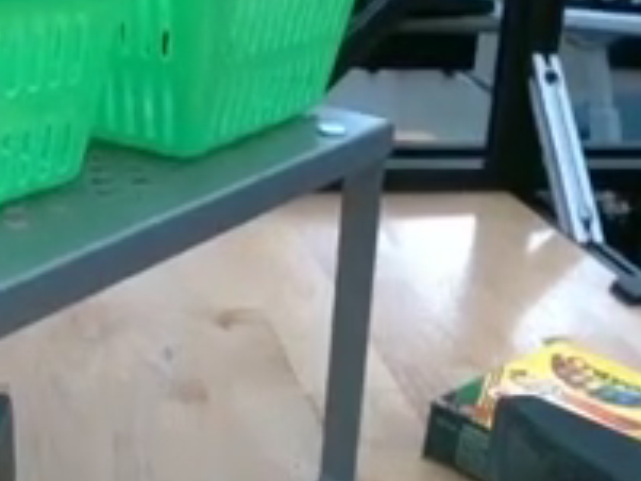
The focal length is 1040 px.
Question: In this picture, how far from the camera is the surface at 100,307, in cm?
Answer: about 56.9 cm

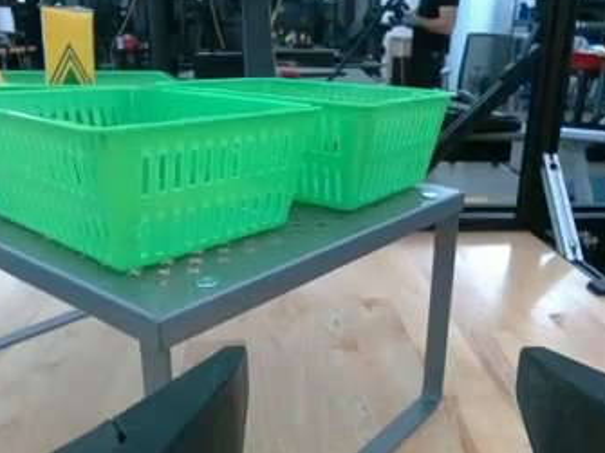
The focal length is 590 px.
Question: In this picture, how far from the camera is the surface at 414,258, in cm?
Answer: about 68.2 cm

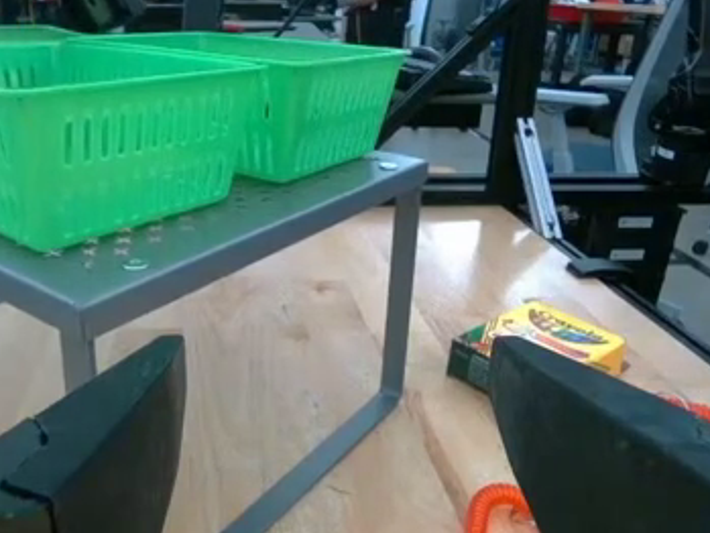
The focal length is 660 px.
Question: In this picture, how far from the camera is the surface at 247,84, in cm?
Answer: about 26.4 cm

